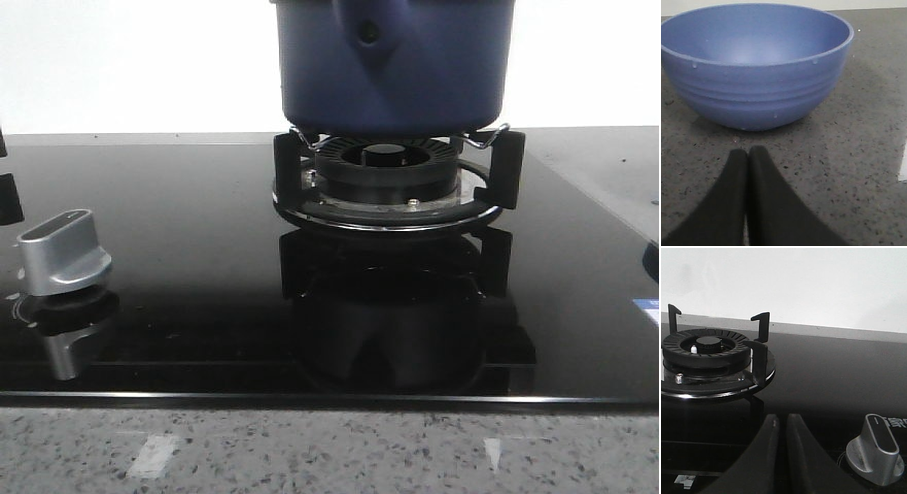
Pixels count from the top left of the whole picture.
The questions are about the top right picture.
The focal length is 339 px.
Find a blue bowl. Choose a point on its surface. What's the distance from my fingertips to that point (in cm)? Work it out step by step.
Where the fingertips would meet: pixel (753, 172), depth ≈ 11.7 cm
Blue bowl: pixel (753, 70), depth ≈ 19.5 cm
Ahead = object depth - fingertip depth = 19.5 - 11.7 = 7.8 cm
Right of the fingertips ≈ 0.0 cm
Down from the fingertips ≈ -3.7 cm
Total distance = √(ahead² + right² + down²) = √(7.8² + 0.0² + (-3.7)²) = 8.6 cm
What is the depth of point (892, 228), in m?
0.18
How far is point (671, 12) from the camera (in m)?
0.58
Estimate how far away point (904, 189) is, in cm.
20.6
